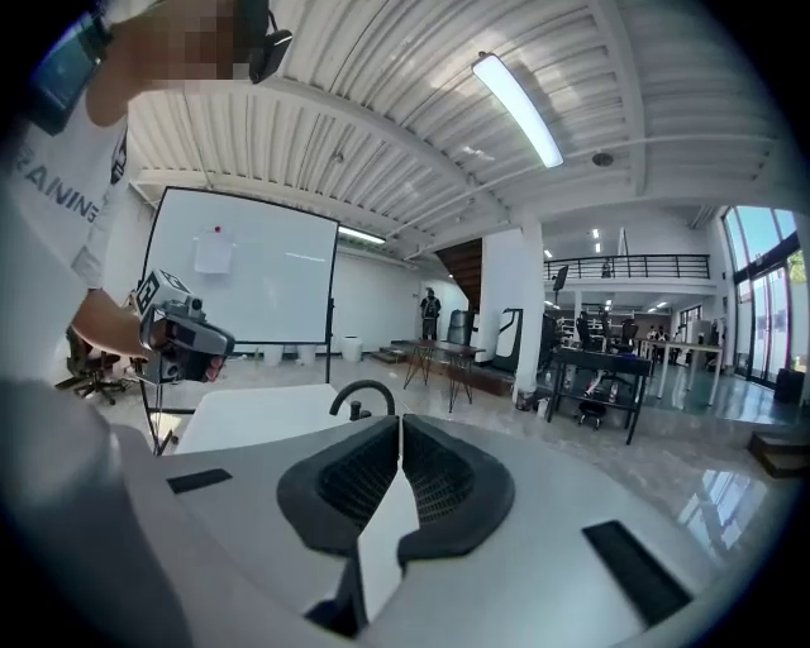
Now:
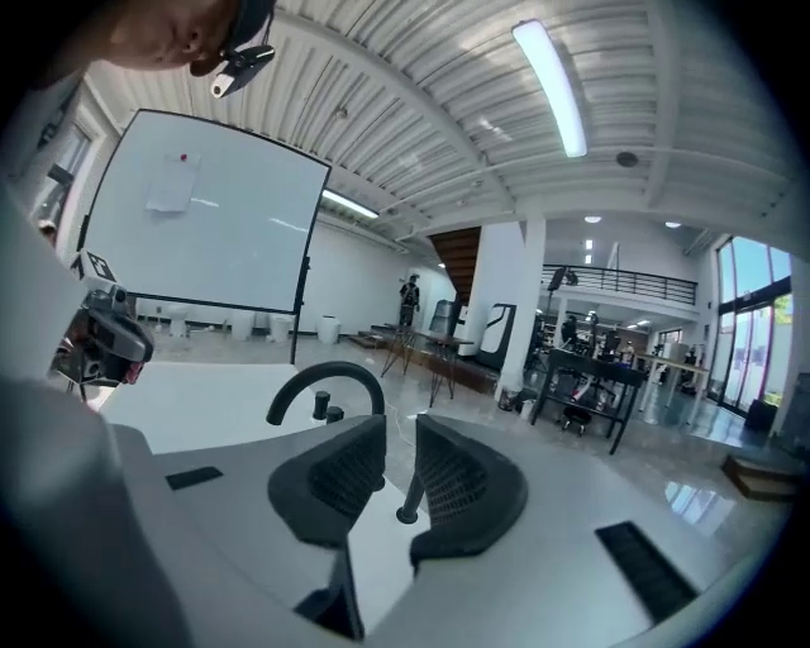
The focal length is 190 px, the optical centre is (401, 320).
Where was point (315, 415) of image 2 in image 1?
[352, 418]
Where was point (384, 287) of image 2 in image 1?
[399, 304]
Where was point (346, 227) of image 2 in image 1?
[357, 253]
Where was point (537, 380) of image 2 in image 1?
[551, 378]
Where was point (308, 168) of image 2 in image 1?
[321, 226]
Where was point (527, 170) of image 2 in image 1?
[514, 181]
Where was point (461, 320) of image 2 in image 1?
[475, 328]
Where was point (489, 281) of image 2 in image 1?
[496, 288]
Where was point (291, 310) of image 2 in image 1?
[323, 341]
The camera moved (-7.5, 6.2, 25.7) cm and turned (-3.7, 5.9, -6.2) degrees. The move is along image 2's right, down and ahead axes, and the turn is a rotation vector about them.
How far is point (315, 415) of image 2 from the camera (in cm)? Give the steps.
Same point in image 1: (352, 418)
Lens distortion: too large to triangulate
Depth by eye ≈ 56.1 cm
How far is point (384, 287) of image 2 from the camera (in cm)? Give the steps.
Same point in image 1: (399, 304)
Lens distortion: small
Corrected for the turn = (399, 304) rotated by (3.7, -5.9, 6.2) degrees = (382, 290)
Disparity in y = 290 - 287 = 3 px, too small to triangulate
Depth by eye ≈ 525.3 cm
